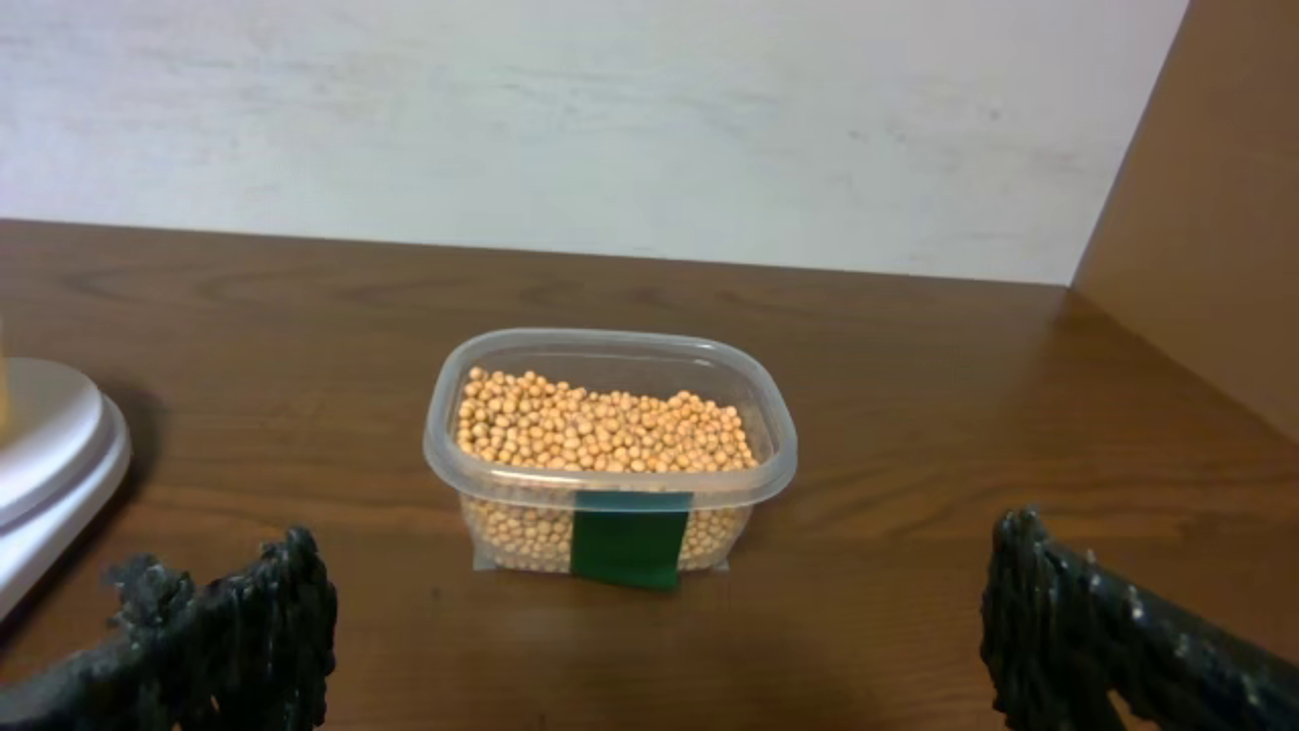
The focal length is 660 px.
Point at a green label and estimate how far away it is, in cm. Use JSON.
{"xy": [624, 547], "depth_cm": 27.9}
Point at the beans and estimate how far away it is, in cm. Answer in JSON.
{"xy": [605, 431], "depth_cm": 30.9}
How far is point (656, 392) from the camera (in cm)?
35.3
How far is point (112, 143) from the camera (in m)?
0.523
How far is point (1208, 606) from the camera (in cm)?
32.8
